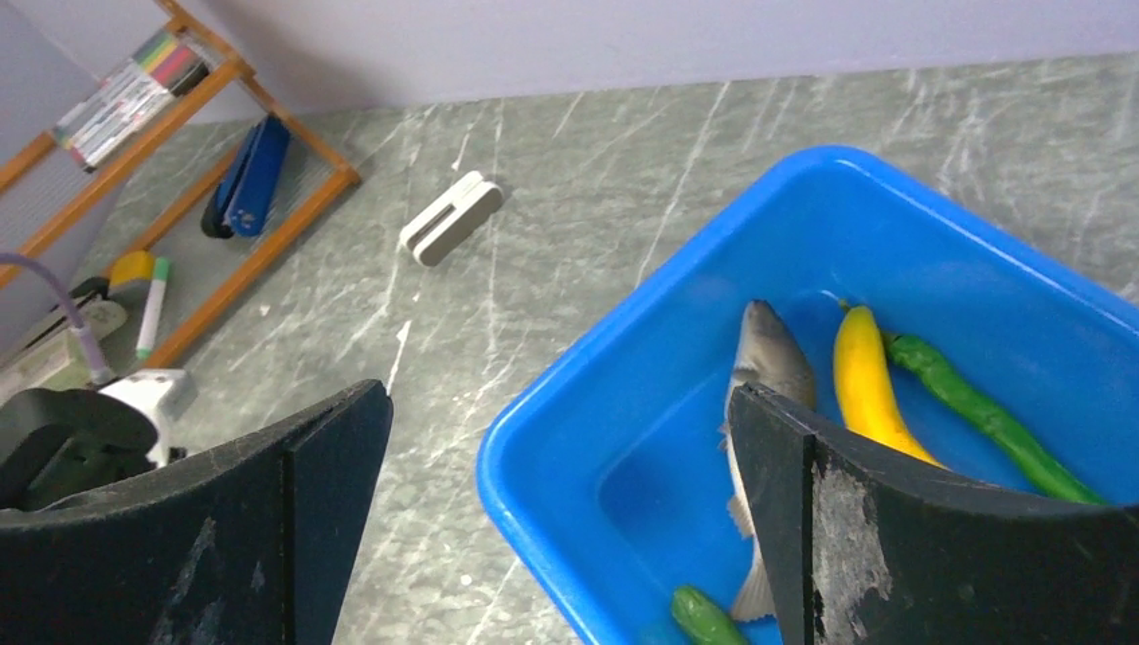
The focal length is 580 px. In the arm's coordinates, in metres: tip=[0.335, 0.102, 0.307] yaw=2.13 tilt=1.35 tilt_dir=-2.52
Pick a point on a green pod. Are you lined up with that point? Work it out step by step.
Green pod: at (911, 352)
Spot straight below the gripper: (686, 532)
Offset right in the image ≈ 0.163 m
Offset up in the image ≈ 0.108 m
Image right, in the arm's axes = (cos(yaw), sin(yaw)) = (cos(2.13), sin(2.13)) = (-0.531, 0.848)
Image up, in the arm's axes = (-sin(yaw), cos(yaw)) = (-0.848, -0.531)
Move = offset right × image right + offset up × image up = 0.163 × (-0.531, 0.848) + 0.108 × (-0.848, -0.531) = (-0.178, 0.081) m
New position = tip + move = (0.335, 0.102) + (-0.178, 0.081) = (0.157, 0.183) m
Distance to move = √((-0.178)² + 0.081²) = 0.196 m
Lined up (within 0.02 m)? 0.196 ≥ 0.02, so no
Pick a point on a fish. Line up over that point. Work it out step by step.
Fish: at (772, 366)
Spot straight below the gripper: (686, 532)
Offset right in the image ≈ 0.070 m
Offset up in the image ≈ 0.098 m
Image right, in the arm's axes = (cos(yaw), sin(yaw)) = (cos(2.13), sin(2.13)) = (-0.531, 0.848)
Image up, in the arm's axes = (-sin(yaw), cos(yaw)) = (-0.848, -0.531)
Move = offset right × image right + offset up × image up = 0.070 × (-0.531, 0.848) + 0.098 × (-0.848, -0.531) = (-0.120, 0.007) m
New position = tip + move = (0.335, 0.102) + (-0.120, 0.007) = (0.215, 0.109) m
Distance to move = √((-0.120)² + 0.007²) = 0.120 m
Lined up before the move (within 0.02 m)? 0.120 ≥ 0.02, so no
